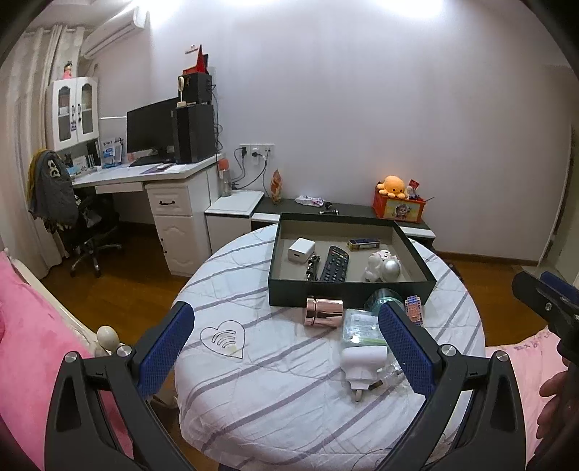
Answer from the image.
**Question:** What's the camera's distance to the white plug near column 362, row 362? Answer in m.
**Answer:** That's 0.21 m.

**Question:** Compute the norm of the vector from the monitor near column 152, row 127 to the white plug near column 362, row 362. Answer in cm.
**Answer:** roughly 179 cm

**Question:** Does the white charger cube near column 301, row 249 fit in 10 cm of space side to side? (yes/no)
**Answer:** Yes.

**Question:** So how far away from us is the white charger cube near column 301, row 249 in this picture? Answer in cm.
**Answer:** That's 44 cm.

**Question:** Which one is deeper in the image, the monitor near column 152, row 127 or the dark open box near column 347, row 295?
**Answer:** The monitor.

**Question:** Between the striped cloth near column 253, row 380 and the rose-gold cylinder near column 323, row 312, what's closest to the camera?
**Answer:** Looks like the striped cloth.

